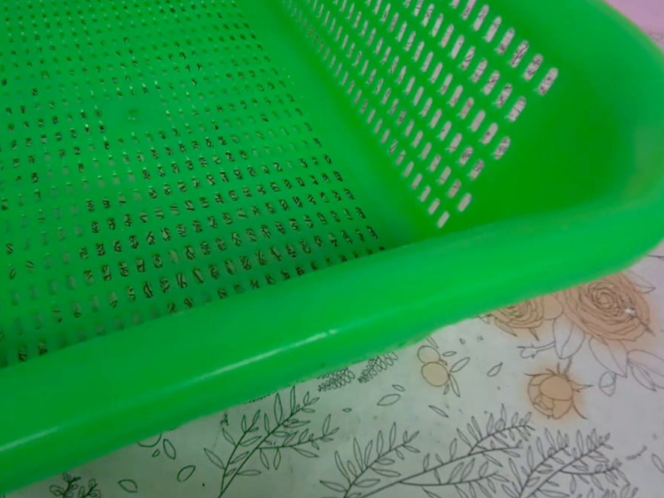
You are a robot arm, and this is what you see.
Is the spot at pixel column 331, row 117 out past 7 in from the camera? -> Yep
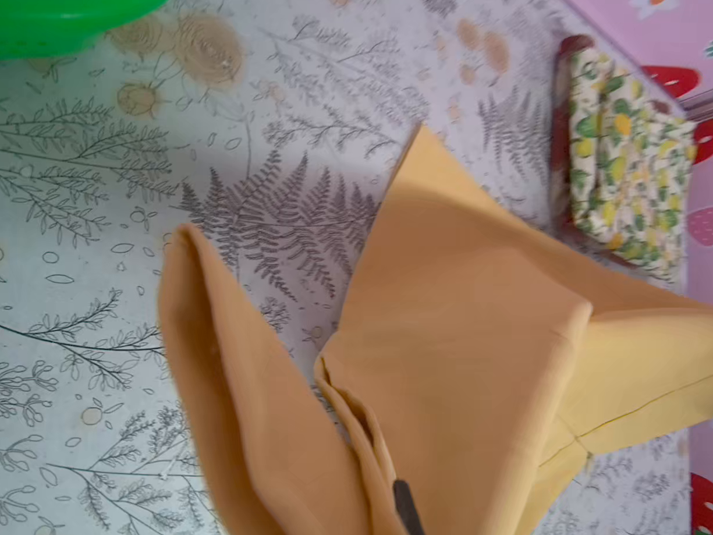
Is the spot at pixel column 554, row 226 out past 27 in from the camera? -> Nope
